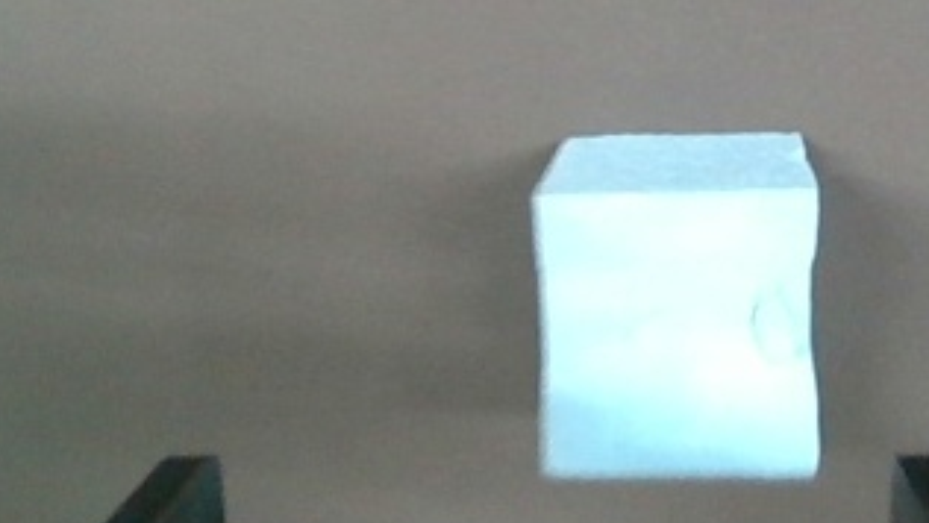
The width across the blue block works out to 0.056 m.
In this image, the depth of the blue block is roughly 0.235 m.
